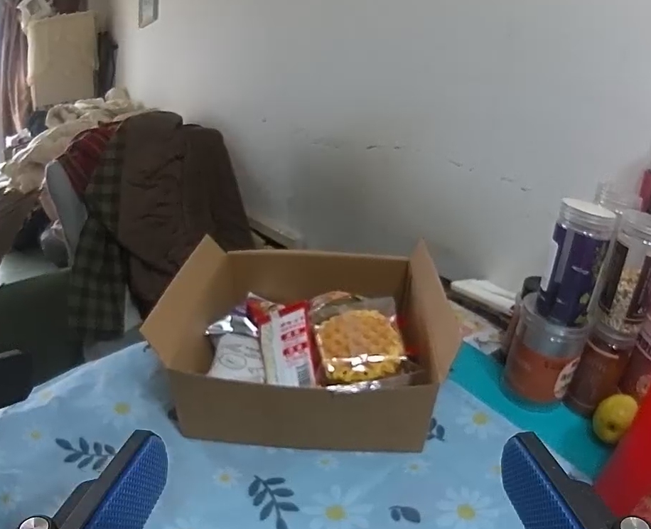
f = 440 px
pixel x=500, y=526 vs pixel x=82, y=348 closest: pixel x=500, y=526
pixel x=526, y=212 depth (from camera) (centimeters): 59.8
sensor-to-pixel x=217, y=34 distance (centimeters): 125.7
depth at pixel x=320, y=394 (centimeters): 33.0
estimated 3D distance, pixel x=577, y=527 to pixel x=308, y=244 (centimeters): 103.9
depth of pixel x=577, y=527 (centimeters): 6.4
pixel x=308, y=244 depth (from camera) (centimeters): 109.4
